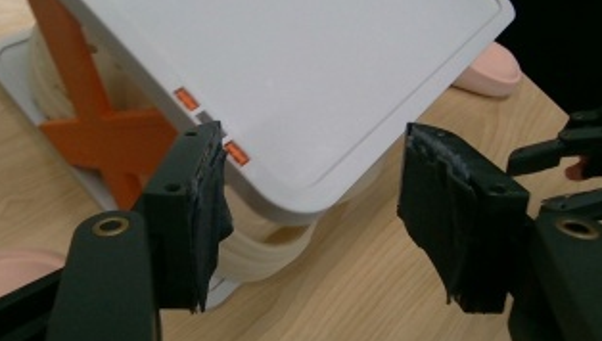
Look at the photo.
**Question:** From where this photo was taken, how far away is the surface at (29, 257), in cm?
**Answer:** Depth: 22.8 centimetres.

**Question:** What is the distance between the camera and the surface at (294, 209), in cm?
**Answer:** Somewhere near 14.0 centimetres.

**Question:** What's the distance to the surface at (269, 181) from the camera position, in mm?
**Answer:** The camera is 141 millimetres from the surface at (269, 181).

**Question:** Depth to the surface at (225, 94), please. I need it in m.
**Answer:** I'd estimate 0.154 metres.

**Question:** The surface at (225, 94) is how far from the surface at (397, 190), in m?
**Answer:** About 0.271 metres, straight-line.

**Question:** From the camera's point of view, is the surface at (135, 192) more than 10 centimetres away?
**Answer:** yes

